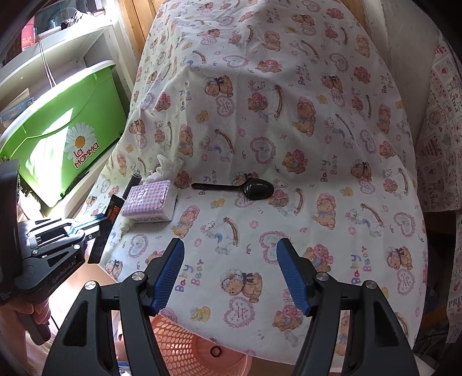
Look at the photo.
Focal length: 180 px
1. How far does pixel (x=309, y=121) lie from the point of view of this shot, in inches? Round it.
Roughly 7 inches from the viewpoint.
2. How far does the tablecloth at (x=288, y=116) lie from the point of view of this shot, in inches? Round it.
Roughly 7 inches from the viewpoint.
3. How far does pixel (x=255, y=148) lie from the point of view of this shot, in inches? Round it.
Roughly 9 inches from the viewpoint.
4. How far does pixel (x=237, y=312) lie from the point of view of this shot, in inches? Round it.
Roughly 5 inches from the viewpoint.
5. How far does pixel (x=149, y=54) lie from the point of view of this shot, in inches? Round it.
Roughly 12 inches from the viewpoint.
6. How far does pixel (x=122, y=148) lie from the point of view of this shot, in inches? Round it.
Roughly 11 inches from the viewpoint.
